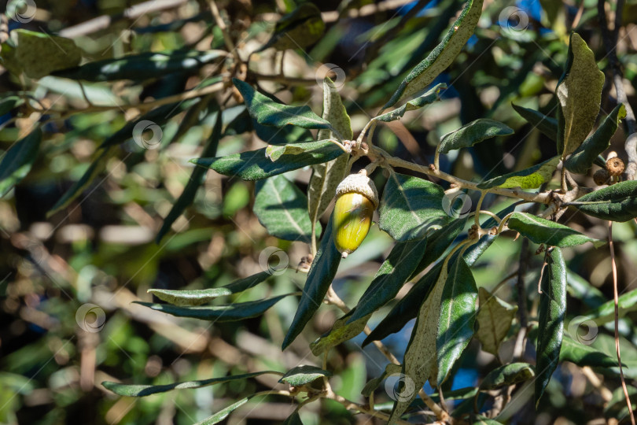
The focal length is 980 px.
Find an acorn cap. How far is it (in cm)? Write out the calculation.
Location: (359, 187)
Edge pixels: (340, 182), (377, 194)
Span in the image = sqrt((377 - 340)**2 + (194 - 182)**2) = 39 px
Real span ~ 1.1 cm
Distance from the camera = focal length * real span / span in the image = 980 * 1.1 / 39 = 27.6 cm
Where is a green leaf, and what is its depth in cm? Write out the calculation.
Location: (175, 385)
Edge pixels: (106, 388), (279, 374)
Span in the image = sqrt((279 - 106)**2 + (388 - 374)**2) = 174 px
Real span ~ 6.1 cm
Distance from the camera = focal length * real span / span in the image = 980 * 6.1 / 174 = 34.4 cm
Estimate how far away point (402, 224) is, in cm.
28.4
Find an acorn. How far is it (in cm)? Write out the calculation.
Location: (353, 212)
Edge pixels: (344, 257), (363, 170)
Span in the image = sqrt((363 - 344)**2 + (257 - 170)**2) = 89 px
Real span ~ 2.6 cm
Distance from the camera = focal length * real span / span in the image = 980 * 2.6 / 89 = 28.6 cm
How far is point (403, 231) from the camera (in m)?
0.28
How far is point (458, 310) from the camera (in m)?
0.29
